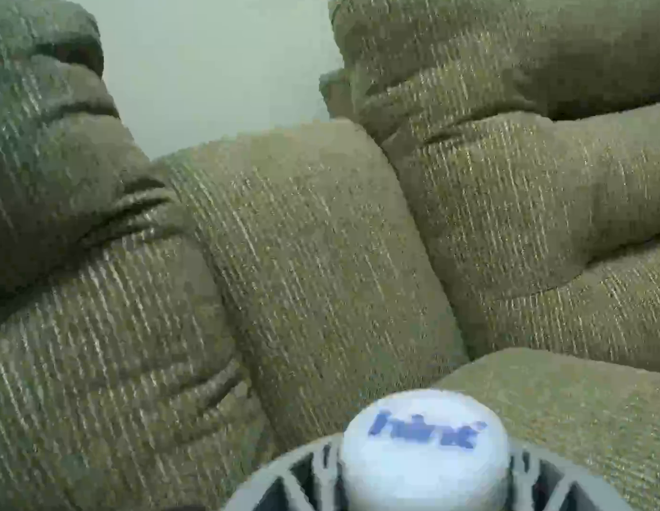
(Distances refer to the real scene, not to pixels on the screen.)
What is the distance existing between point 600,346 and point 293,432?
39.1 centimetres

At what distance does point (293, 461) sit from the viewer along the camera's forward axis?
0.101 meters

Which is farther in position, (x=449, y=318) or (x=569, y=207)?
(x=449, y=318)

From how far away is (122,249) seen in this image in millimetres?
388

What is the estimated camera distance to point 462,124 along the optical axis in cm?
55.4

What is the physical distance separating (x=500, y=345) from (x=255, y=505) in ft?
1.755

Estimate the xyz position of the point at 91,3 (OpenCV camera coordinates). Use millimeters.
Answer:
(-362, -377, 706)

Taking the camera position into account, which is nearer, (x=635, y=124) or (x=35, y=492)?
(x=35, y=492)

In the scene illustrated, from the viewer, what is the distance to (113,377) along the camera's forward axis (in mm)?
349

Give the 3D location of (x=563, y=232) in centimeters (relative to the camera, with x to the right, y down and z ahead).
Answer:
(28.3, -3.4, 53.6)

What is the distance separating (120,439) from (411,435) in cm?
30.5

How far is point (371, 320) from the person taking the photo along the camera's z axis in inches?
21.66

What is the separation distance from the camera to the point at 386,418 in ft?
0.340

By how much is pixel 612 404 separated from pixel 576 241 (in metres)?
0.261

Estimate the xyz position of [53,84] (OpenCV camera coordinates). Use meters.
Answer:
(-0.217, -0.134, 0.374)

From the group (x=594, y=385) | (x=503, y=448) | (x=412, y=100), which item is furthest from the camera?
(x=412, y=100)

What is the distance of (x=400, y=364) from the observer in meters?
0.552

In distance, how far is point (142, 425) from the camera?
0.344 meters

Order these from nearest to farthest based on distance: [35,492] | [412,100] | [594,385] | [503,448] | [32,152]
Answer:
[503,448] → [35,492] → [32,152] → [594,385] → [412,100]

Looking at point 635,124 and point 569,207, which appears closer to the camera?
point 569,207

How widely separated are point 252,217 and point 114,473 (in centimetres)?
28.8

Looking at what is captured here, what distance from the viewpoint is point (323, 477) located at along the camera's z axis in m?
0.097

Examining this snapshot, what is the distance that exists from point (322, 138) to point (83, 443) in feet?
1.437
